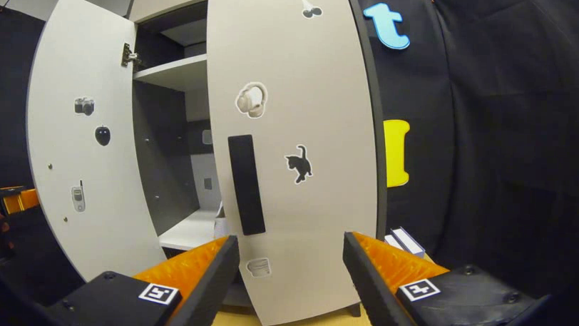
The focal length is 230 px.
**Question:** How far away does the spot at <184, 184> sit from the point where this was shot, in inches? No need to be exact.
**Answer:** Depth: 26 inches.

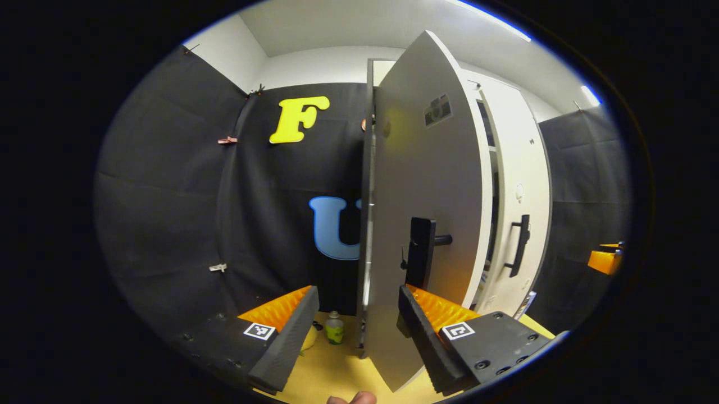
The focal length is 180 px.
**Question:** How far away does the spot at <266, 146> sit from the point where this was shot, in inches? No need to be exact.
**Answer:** Depth: 32 inches.

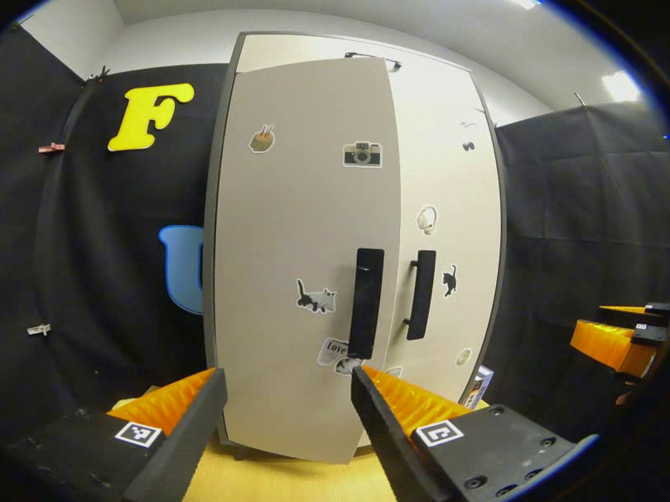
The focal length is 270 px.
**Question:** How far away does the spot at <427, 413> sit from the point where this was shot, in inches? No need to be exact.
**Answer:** Depth: 4 inches.

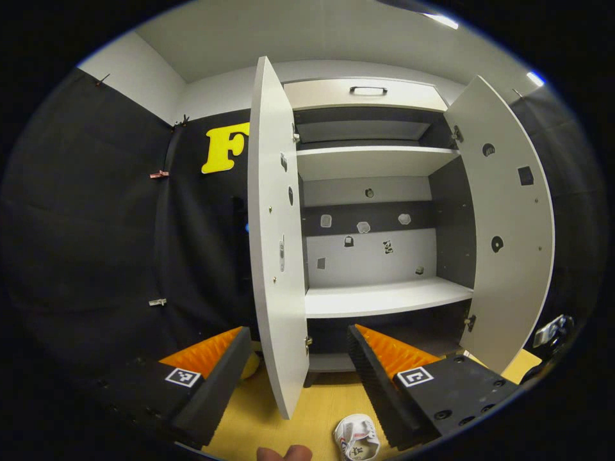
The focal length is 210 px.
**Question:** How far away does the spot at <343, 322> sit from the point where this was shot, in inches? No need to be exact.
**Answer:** Depth: 27 inches.

